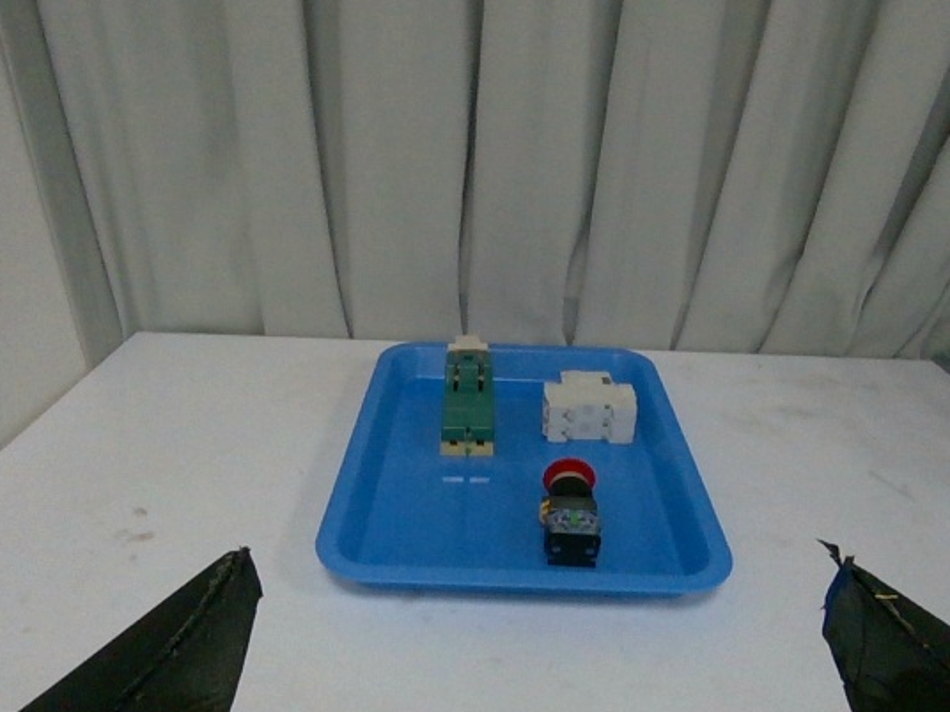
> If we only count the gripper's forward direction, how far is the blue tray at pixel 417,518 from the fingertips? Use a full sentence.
Looking down the gripper's axis, the fingertips are behind the blue tray at pixel 417,518 by 326 mm.
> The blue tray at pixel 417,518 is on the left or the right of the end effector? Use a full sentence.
The side of the gripper that the blue tray at pixel 417,518 is on is the left.
